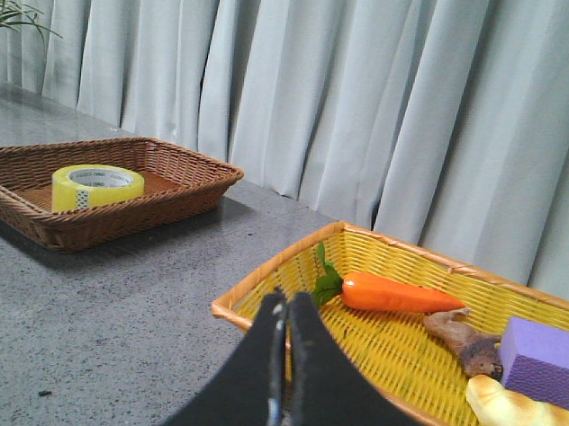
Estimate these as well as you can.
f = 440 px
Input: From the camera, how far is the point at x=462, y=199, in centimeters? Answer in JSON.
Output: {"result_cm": 67.5}
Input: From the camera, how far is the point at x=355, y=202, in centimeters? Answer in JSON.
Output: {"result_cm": 74.3}
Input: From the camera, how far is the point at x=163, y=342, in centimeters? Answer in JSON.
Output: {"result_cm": 40.6}
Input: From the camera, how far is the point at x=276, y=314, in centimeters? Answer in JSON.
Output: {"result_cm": 9.8}
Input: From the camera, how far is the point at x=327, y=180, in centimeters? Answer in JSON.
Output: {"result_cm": 76.7}
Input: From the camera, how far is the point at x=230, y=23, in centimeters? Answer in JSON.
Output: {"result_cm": 81.8}
